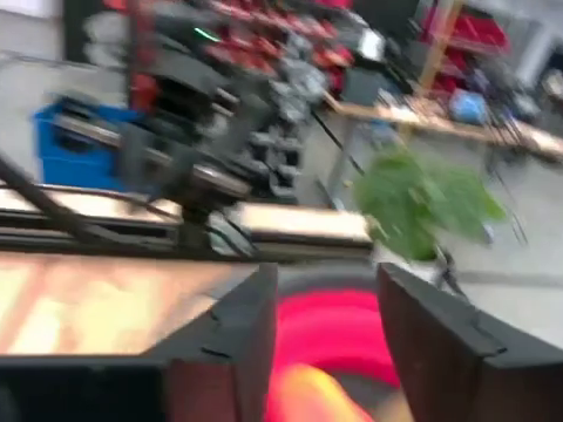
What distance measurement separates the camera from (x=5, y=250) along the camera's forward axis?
0.50 metres

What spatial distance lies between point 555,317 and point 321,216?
7.202 feet

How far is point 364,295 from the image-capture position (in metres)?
0.25

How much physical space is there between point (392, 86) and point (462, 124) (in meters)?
0.60

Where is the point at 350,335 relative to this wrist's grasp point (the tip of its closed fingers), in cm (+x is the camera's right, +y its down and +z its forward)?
(3.3, 6.4, 14.1)

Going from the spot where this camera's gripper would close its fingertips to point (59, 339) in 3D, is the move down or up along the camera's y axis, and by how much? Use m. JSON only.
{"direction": "down", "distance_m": 0.118}

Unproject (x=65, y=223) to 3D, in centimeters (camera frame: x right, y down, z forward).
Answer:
(-28.8, 1.6, 50.7)

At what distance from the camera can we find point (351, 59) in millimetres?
2105

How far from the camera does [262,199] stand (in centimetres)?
230.4

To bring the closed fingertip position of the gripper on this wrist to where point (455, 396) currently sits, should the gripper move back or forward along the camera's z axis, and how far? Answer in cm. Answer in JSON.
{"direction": "back", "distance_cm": 4.6}

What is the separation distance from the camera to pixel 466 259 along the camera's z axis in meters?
2.56

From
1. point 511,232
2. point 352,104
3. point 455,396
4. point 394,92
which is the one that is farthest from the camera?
point 511,232

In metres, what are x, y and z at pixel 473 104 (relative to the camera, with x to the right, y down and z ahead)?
(1.299, -0.719, 2.524)

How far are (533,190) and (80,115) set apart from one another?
4777 mm

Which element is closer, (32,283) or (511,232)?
(32,283)

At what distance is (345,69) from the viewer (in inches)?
84.07

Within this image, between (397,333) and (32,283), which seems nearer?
(397,333)

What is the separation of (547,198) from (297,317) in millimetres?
4689

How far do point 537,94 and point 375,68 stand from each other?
3.60 metres

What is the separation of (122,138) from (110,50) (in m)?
2.42

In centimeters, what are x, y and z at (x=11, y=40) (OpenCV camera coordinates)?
(-287.6, -181.8, 406.3)

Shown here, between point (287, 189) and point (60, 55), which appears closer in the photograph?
point (287, 189)

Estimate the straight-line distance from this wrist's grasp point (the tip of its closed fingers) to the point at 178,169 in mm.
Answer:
254

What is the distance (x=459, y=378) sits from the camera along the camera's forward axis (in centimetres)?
6.1

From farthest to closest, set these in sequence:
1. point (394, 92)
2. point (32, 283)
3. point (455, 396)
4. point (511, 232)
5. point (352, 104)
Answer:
point (511, 232) > point (394, 92) > point (352, 104) > point (32, 283) > point (455, 396)

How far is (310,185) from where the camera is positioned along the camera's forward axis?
2640 mm

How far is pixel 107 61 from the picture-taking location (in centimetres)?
239.6
